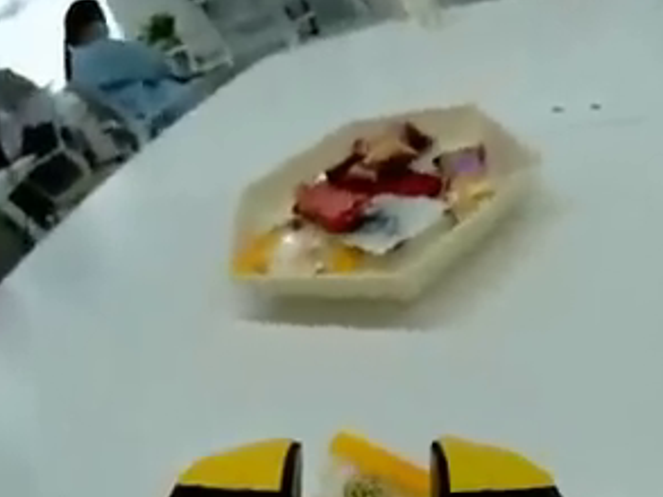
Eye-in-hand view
Operator: distance from camera to the point at <136, 321>? Answer in m.
Robot: 0.344 meters.
Operator: Is the point at <451, 294> more distant from the camera than 0.39 meters? (Y/N)
Robot: N.
Operator: Which is the closer of the two, the point at <433, 211> or the point at <571, 73>?
Robot: The point at <433, 211>.
Operator: Estimate the distance that separates the point at <433, 211> and the point at <136, 321>. Answer in m.
Robot: 0.234 meters.
